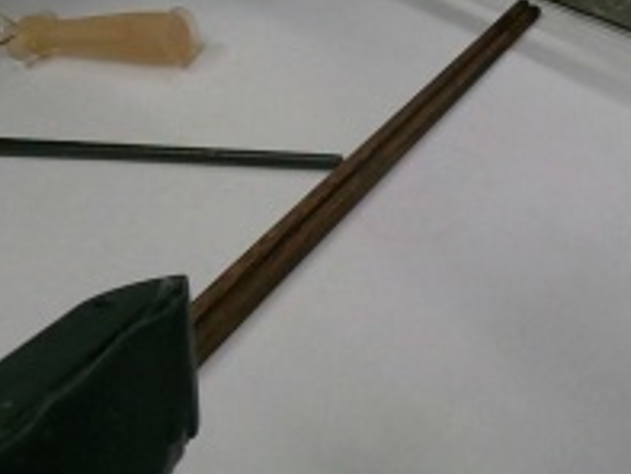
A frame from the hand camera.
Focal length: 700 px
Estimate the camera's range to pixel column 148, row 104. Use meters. 0.27
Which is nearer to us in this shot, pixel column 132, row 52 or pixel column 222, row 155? pixel column 222, row 155
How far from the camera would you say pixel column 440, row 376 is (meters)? 0.16
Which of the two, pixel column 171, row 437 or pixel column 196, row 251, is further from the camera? pixel column 196, row 251
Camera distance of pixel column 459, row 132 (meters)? 0.21
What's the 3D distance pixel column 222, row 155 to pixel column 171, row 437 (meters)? 0.16
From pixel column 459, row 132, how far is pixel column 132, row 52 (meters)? 0.14
